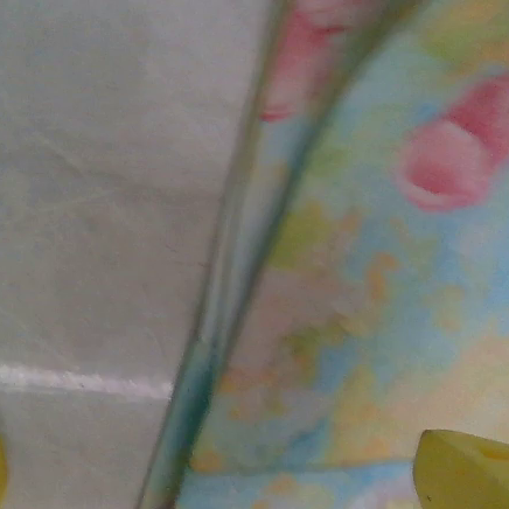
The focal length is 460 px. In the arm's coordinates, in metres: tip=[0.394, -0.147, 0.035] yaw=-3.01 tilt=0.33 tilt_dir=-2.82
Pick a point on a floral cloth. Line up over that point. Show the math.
Floral cloth: at (418, 300)
Going straight down, the gripper lands at: (192, 419)
Gap right in the image ≈ 0.056 m
Gap up in the image ≈ 0.023 m
Image right, in the arm's axes = (cos(yaw), sin(yaw)) = (cos(-3.01), sin(-3.01)) = (-0.991, -0.131)
Image up, in the arm's axes = (-sin(yaw), cos(yaw)) = (0.131, -0.991)
Move = gap right × image right + gap up × image up = 0.056 × (-0.991, -0.131) + 0.023 × (0.131, -0.991) = (-0.052, -0.030) m
New position = tip + move = (0.394, -0.147) + (-0.052, -0.030) = (0.342, -0.177) m
Length of the move = √((-0.052)² + (-0.030)²) = 0.060 m
Lined up to begin with (within 0.02 m)? 0.060 ≥ 0.02, so no
